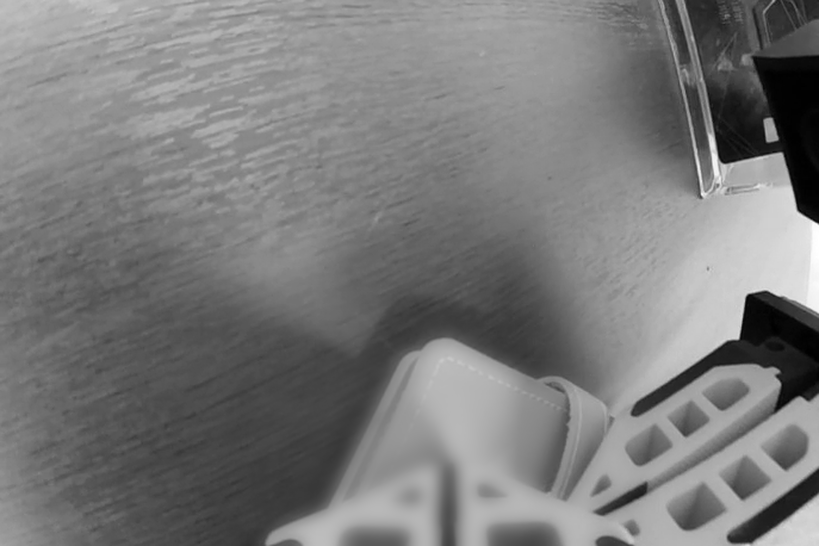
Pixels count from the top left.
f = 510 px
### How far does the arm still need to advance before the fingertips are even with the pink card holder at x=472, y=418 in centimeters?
0.8 cm

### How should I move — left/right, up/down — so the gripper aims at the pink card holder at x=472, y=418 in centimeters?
Right: 0.1 cm, up: 0.8 cm

